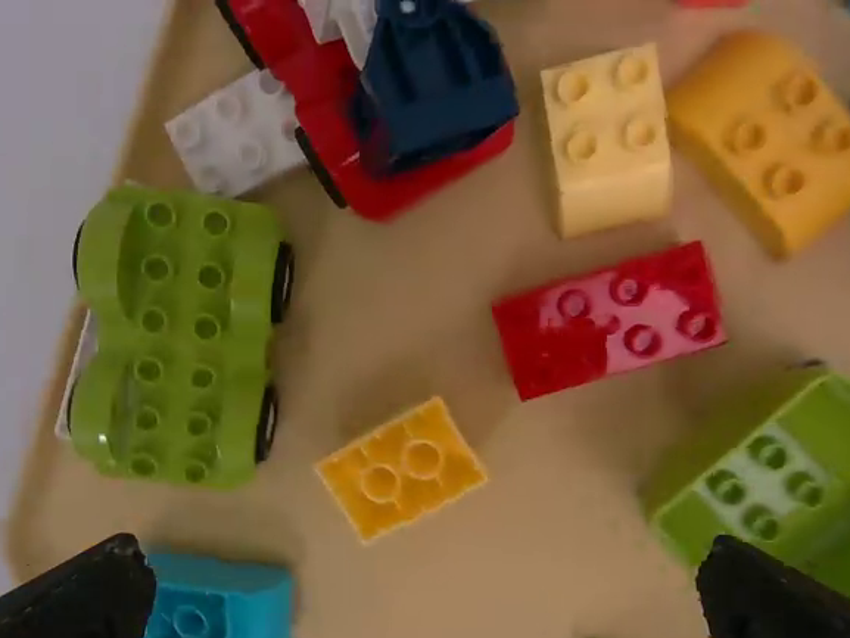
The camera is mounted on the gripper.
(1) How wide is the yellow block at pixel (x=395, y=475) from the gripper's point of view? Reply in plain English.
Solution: The width of the yellow block at pixel (x=395, y=475) is 3.2 centimeters.
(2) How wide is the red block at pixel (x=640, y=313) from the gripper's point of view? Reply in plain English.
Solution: The estimated width of the red block at pixel (x=640, y=313) is 3.1 centimeters.
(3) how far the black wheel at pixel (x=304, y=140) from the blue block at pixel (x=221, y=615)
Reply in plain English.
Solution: Measured in 3D, the distance from the black wheel at pixel (x=304, y=140) to the blue block at pixel (x=221, y=615) is 16.7 centimeters.
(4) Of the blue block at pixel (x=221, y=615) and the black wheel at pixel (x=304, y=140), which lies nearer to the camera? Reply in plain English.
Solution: Depth-wise, of the blue block at pixel (x=221, y=615) and the black wheel at pixel (x=304, y=140), the nearer is the black wheel.
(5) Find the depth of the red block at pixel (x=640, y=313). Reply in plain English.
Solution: The image puts the red block at pixel (x=640, y=313) at a depth of 17.4 centimeters.
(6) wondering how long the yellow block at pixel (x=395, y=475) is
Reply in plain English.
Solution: The object referred to as the yellow block at pixel (x=395, y=475) is roughly 4.6 centimeters long.
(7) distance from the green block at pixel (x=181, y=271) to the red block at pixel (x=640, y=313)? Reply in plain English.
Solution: The straight-line distance between the green block at pixel (x=181, y=271) and the red block at pixel (x=640, y=313) is 14.2 centimeters.
